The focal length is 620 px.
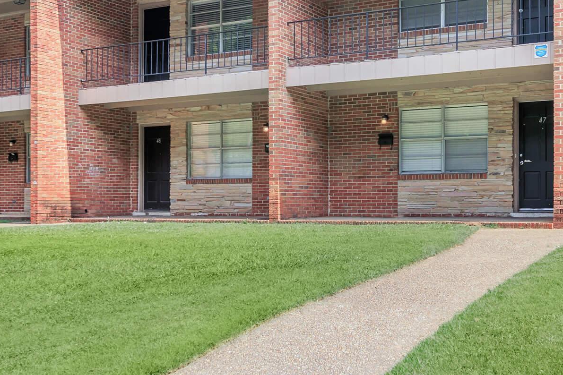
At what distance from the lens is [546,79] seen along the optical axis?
10.6 m

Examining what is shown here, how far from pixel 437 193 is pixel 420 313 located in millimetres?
7752

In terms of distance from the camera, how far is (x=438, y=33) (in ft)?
39.1

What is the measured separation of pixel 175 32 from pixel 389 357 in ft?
42.4

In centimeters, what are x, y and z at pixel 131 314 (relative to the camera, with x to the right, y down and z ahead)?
(-112, 97, 508)

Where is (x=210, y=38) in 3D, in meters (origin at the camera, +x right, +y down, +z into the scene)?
(-1.60, -3.52, 14.95)

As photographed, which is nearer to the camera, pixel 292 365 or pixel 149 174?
pixel 292 365

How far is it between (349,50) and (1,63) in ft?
31.5

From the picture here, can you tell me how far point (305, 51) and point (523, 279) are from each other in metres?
8.33

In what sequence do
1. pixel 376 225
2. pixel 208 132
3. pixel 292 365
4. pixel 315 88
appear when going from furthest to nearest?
pixel 208 132 > pixel 315 88 > pixel 376 225 > pixel 292 365

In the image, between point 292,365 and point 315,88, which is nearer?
point 292,365

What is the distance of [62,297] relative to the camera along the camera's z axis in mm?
5693

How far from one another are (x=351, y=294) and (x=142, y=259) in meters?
2.81

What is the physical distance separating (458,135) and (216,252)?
6402 millimetres

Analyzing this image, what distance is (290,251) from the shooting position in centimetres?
732

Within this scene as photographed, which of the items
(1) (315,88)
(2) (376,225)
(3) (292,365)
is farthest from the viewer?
(1) (315,88)

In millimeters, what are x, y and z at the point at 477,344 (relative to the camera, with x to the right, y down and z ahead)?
(1208, 965, 3725)

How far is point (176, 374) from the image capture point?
3.95m

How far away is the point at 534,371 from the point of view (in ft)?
10.5

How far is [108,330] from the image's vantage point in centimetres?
469

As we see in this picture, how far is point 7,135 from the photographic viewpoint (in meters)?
18.1

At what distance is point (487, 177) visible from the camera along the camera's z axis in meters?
11.5

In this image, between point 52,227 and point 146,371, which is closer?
point 146,371
